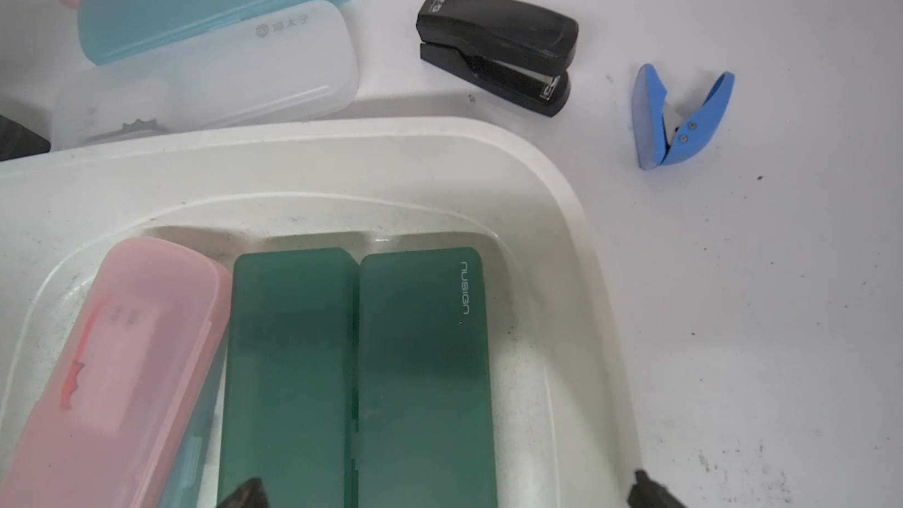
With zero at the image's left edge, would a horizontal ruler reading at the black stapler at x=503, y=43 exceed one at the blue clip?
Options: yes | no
no
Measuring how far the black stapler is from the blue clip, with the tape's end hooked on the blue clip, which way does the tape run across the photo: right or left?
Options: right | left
left
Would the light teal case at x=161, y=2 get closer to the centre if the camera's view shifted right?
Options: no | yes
no
